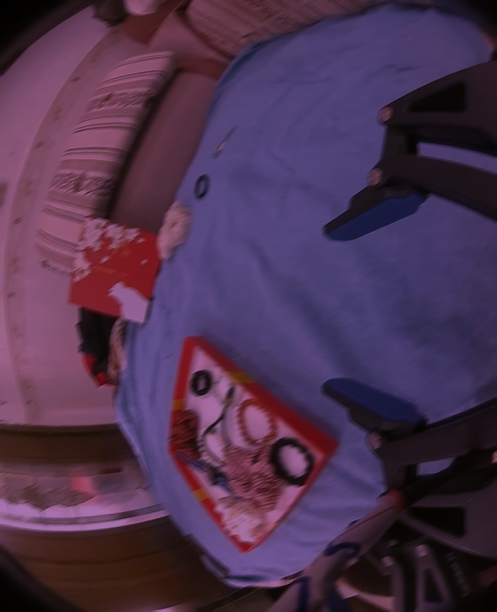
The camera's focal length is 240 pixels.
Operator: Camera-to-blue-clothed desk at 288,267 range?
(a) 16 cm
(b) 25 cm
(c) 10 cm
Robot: b
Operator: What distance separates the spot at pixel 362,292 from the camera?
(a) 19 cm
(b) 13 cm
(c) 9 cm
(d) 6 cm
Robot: a
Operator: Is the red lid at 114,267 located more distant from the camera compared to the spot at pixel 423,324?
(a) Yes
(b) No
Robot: a
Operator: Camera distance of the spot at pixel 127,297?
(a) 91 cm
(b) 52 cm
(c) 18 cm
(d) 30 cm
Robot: b
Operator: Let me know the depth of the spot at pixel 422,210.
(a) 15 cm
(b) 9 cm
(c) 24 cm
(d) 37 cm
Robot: a
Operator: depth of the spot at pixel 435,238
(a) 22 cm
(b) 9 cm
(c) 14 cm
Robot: c
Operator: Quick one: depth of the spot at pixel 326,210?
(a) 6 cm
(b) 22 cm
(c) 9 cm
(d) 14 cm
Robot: b
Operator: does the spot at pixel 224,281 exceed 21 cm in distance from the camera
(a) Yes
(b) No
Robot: a
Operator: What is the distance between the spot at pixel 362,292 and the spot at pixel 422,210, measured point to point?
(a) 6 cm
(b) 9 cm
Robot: b
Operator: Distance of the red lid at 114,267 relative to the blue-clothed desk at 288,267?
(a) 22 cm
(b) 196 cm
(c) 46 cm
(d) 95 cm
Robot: c
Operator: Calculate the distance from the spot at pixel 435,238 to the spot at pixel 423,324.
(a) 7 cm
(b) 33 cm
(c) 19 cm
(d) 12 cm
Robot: a
